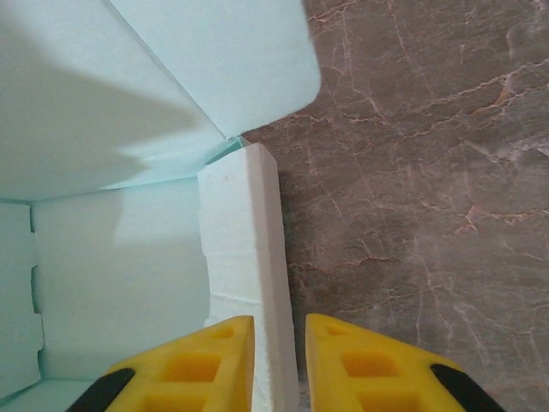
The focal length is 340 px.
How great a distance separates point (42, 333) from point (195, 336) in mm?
160

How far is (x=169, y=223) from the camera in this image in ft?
0.55

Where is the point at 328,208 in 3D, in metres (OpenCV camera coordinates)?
(0.023, 0.002, 0.153)

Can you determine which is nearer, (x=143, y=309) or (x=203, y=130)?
(x=203, y=130)

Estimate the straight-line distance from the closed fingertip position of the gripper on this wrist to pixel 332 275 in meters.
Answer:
0.06

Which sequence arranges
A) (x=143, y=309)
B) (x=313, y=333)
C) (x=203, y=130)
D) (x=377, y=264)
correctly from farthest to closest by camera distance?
(x=143, y=309) → (x=377, y=264) → (x=203, y=130) → (x=313, y=333)

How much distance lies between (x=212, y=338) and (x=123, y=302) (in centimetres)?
11.7

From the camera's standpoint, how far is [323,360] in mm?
67

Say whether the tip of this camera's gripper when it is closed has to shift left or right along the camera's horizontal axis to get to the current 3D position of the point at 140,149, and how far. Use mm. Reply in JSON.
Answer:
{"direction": "left", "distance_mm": 54}

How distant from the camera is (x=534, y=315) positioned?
5.02 inches

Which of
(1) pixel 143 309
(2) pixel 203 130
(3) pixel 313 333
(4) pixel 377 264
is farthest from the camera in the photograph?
(1) pixel 143 309

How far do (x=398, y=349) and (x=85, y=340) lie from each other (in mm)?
171

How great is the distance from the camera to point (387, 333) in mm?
141

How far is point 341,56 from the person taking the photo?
15.9cm

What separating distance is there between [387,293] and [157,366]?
10.4 cm

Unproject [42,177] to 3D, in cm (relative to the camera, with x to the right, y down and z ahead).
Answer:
(-10.7, -1.2, 15.1)

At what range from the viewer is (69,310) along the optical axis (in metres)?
0.18

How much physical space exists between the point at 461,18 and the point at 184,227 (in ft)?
0.52

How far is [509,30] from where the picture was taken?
141 millimetres

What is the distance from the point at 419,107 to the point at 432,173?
30 millimetres

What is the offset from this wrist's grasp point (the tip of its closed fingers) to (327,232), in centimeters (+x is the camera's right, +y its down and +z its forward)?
(2.2, -2.2, 5.9)

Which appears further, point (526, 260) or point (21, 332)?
point (21, 332)

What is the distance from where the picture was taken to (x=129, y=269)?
17.2 cm

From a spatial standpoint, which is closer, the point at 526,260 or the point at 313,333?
the point at 313,333

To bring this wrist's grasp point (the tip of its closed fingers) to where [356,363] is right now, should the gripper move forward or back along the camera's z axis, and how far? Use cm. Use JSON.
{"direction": "back", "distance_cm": 2.1}

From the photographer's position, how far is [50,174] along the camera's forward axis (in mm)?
150

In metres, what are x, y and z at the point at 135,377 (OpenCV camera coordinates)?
(-0.027, 0.032, 0.062)
